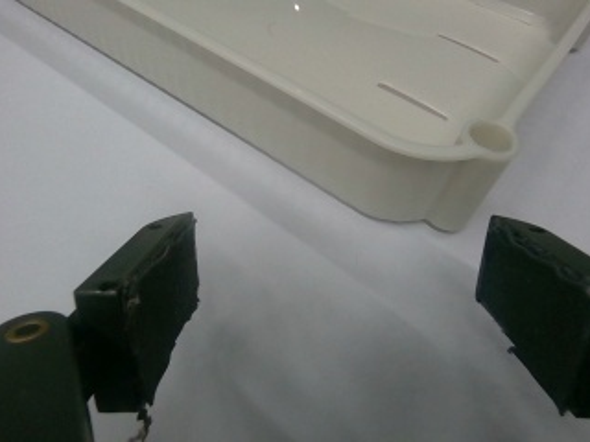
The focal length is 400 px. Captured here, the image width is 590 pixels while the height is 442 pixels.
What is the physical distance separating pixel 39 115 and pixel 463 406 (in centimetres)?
18.4

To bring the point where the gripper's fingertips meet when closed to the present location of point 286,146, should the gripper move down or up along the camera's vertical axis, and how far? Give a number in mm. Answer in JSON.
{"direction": "up", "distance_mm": 33}

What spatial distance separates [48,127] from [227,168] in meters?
0.07

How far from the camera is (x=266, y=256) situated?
5.21 inches

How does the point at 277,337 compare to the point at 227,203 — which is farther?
the point at 227,203

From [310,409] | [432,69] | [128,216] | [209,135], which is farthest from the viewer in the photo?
[432,69]

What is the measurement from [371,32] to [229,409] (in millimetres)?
199

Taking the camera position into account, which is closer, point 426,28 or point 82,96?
point 82,96

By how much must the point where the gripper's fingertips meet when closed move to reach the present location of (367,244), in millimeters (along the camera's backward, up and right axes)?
(-26, -2, 15)

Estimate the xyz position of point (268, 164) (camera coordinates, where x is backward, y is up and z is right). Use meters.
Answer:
(-0.156, 0.022, -0.010)

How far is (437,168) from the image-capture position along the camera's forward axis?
117mm

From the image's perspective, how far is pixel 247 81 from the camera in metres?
0.13

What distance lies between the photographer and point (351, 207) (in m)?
0.15

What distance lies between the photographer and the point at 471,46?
0.22 metres

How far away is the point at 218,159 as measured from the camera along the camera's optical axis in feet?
0.51

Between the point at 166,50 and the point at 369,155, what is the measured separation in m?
0.09

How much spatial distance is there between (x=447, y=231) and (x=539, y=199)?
0.05m

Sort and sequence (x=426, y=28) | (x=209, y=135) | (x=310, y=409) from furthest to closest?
(x=426, y=28) → (x=209, y=135) → (x=310, y=409)

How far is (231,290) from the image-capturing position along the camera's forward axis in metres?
0.12

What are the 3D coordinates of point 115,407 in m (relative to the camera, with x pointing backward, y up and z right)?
(-0.068, -0.032, -0.030)

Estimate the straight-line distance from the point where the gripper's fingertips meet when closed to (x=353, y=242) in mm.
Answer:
28

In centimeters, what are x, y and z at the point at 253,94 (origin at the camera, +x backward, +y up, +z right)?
(-13.5, 4.2, -1.4)

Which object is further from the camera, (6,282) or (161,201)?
(161,201)

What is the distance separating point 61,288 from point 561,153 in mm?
202

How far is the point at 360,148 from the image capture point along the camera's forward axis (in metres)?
0.12

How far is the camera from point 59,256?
0.13 m

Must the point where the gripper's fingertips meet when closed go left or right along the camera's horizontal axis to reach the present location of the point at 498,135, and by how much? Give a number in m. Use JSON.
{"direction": "right", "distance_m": 0.050}
